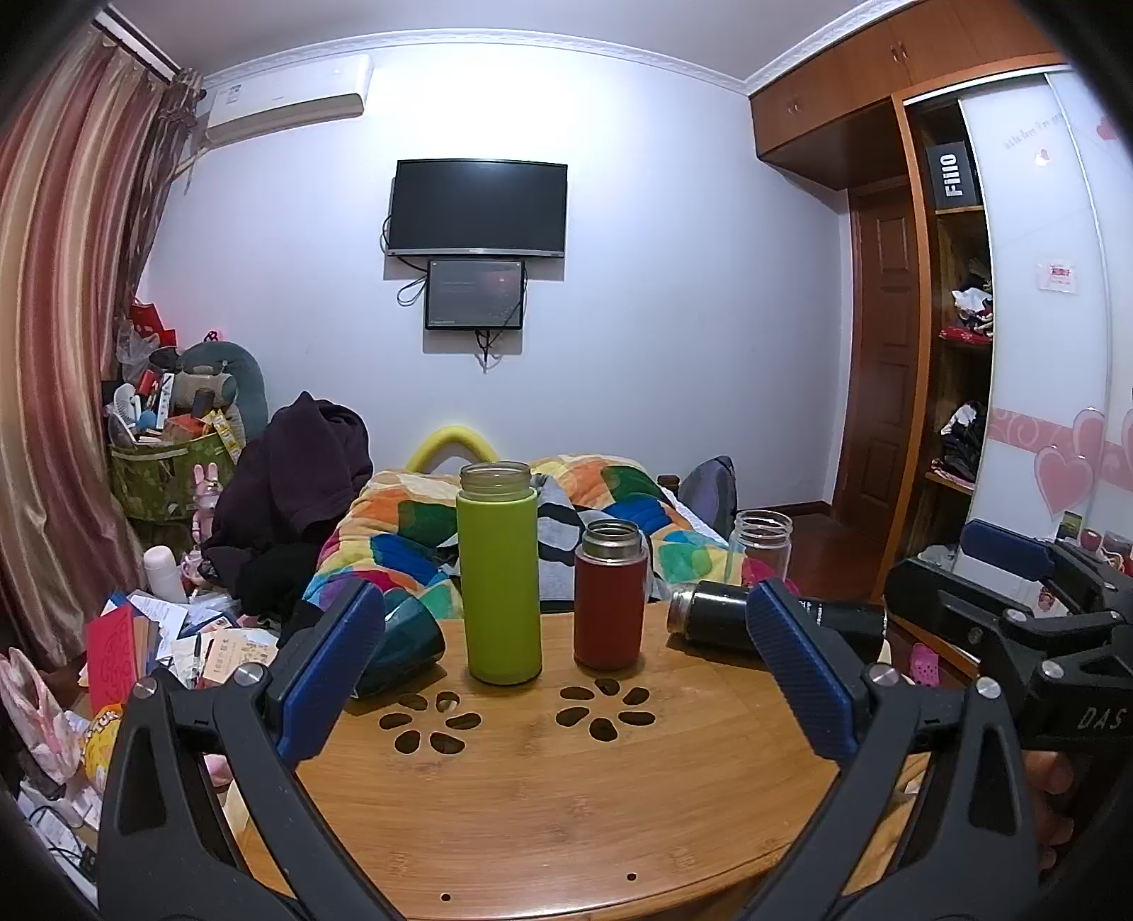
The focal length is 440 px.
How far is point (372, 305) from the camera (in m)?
1.619
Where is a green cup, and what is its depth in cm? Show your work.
Position in the image: (498, 574)
Opposite edges: (460, 575), (538, 572)
Size in pixels = sqrt((538 - 460)^2 + (575 - 572)^2) = 78 px
Real size: about 6.0 cm
Depth = focal length * real size / size in pixels = 440 * 6.0 / 78 = 33.8 cm
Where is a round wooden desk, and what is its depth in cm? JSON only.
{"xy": [567, 801], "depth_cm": 20.8}
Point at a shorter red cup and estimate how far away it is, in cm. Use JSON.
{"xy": [611, 596], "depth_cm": 33.5}
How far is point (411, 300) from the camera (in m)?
1.653
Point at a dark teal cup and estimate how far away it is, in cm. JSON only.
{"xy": [404, 642], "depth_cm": 30.4}
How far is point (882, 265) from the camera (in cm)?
179.3
